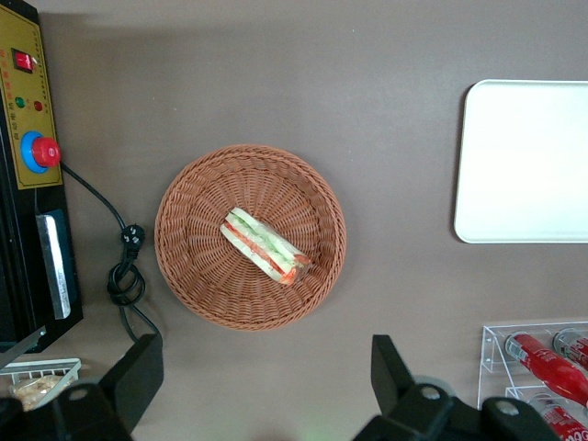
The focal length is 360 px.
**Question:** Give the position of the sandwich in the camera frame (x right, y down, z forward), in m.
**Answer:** (-0.046, 0.030, 0.505)

